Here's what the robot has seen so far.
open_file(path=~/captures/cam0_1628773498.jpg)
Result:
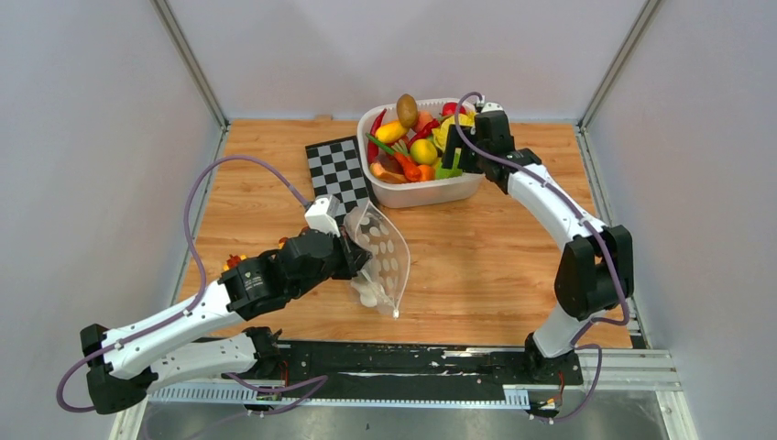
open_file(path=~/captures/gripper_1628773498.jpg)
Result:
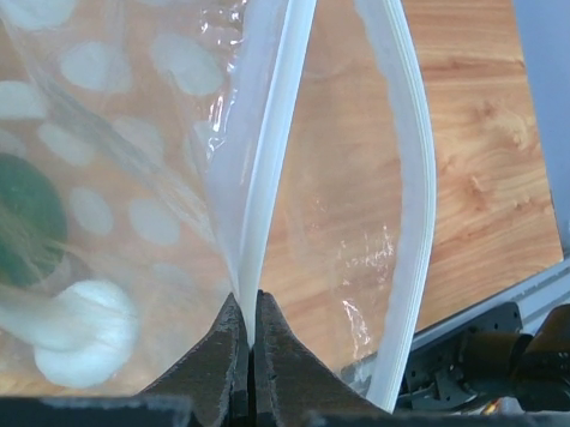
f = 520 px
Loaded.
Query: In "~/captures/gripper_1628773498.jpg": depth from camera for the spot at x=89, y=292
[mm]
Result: Looks like 280mm.
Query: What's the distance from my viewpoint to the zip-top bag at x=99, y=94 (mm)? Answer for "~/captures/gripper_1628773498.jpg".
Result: 293mm or so.
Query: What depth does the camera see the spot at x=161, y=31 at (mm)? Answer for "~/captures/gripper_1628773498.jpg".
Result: Around 308mm.
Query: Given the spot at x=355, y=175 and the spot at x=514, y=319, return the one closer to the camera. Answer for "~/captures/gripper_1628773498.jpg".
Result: The spot at x=355, y=175, it seems.
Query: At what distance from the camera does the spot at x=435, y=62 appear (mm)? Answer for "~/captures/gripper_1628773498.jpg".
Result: Estimated at 569mm.
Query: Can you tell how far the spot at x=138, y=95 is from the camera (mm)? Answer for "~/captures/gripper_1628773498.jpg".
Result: Its depth is about 300mm.
